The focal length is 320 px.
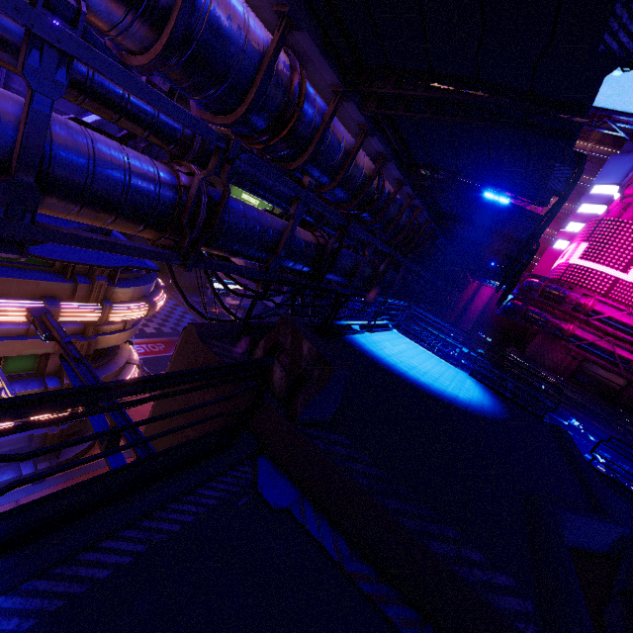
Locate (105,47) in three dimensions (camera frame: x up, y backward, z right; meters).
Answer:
(3.47, -4.09, -2.73)

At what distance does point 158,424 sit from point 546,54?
781 centimetres

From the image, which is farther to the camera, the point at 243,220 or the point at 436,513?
the point at 243,220

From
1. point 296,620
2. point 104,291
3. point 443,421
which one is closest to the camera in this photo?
point 296,620

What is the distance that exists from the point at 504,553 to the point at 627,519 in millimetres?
7634

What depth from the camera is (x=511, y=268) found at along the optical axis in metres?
7.16

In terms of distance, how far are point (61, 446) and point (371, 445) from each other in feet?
11.4

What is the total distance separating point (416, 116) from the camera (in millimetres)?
6598

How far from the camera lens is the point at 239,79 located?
17.1 ft

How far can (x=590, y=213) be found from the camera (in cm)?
3978

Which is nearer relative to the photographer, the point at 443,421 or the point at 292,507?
the point at 292,507

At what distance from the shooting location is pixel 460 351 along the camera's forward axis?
22672mm

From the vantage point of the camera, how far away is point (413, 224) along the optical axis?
48.1 feet

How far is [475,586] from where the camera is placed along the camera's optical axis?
9.87 ft

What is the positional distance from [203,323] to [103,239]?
186 cm

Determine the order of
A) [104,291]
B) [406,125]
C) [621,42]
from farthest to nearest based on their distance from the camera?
1. [104,291]
2. [406,125]
3. [621,42]

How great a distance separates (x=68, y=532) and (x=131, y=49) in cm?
579

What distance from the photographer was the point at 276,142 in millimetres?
6594

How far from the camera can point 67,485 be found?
49.2 ft

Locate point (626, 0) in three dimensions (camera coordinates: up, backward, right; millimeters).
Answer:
(3095, -3100, 3037)

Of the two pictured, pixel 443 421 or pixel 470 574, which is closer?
pixel 470 574

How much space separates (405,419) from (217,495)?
11.5 ft

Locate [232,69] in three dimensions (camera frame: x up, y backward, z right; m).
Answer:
(3.93, -5.04, -1.33)
